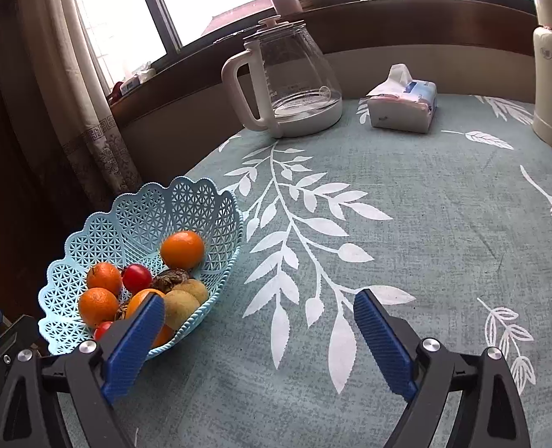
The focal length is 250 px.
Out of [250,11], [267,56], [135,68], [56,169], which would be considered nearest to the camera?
[267,56]

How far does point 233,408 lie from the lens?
4.86 inches

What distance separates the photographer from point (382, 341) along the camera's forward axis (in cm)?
8.0

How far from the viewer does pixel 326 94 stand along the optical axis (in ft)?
1.229

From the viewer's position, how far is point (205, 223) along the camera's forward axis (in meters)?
0.251

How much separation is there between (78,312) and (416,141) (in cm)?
43.9

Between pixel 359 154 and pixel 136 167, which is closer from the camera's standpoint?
pixel 359 154

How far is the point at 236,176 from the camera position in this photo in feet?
1.109

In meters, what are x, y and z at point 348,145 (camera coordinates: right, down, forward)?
(0.097, -0.104, 0.317)

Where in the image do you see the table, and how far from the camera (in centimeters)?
(433,280), 15.3 centimeters

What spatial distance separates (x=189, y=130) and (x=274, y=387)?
0.792m

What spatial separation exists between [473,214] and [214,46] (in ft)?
2.234

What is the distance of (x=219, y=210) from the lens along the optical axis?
23.7 cm

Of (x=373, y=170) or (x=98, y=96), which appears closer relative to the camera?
(x=373, y=170)

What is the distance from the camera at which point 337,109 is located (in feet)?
1.312

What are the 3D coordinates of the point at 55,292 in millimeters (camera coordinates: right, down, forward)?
(-220, 71, 176)

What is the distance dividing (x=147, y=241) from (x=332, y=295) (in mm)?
214

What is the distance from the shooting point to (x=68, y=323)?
0.162 meters
